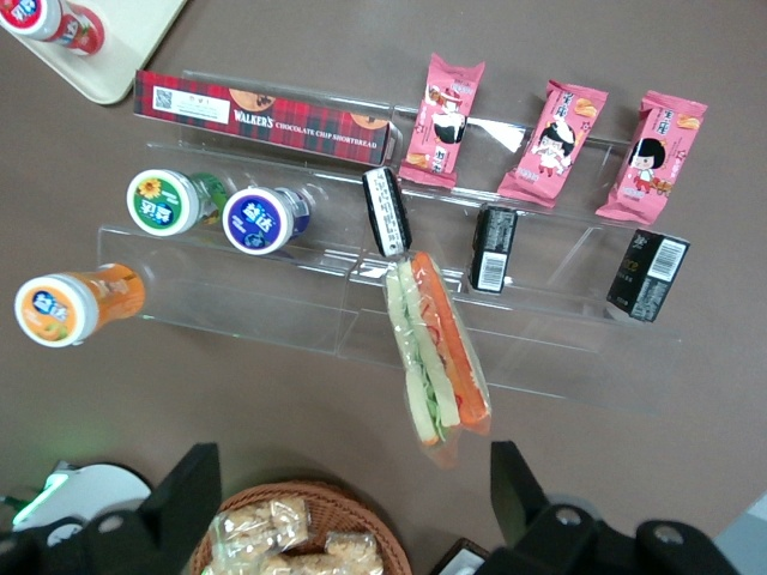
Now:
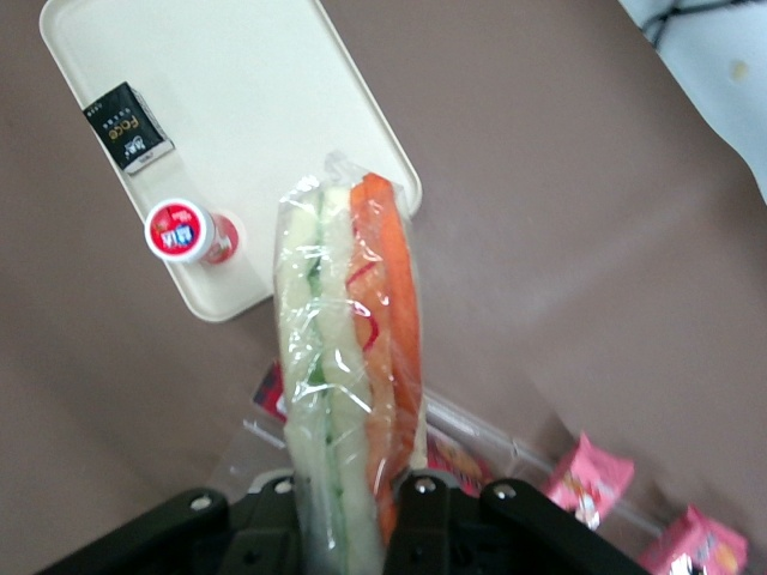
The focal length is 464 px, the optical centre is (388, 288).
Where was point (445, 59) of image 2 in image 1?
out of view
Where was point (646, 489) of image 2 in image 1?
[525, 100]
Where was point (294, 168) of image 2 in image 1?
out of view
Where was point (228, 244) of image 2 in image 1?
[90, 25]
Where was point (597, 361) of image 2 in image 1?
[445, 1]
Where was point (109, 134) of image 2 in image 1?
out of view
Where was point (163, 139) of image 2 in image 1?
out of view
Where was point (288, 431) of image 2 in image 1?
moved
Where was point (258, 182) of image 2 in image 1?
out of view
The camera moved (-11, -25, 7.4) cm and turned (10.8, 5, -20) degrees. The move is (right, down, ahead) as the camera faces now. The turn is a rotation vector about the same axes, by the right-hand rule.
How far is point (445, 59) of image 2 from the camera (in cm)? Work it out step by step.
In image 1: out of view, so can't triangulate
Depth ≈ 46.7 cm
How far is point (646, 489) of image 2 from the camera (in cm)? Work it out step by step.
In image 1: (525, 100)
Lens distortion: small
Without the rotation = (525, 100) rotated by (-10.8, -5, 20) degrees = (515, 244)
Disparity in y = 244 − 489 = -245 px
Pixels from centre = 244 − 288 = -44 px
Depth = (focal length × move down − pixels from centre × move ahead) / disparity = (464 × (-25) − (-44) × 7.4) / (-245) = (-11600 − (-325.6)) / (-245) = -11274.4 / (-245) = 46.0 cm
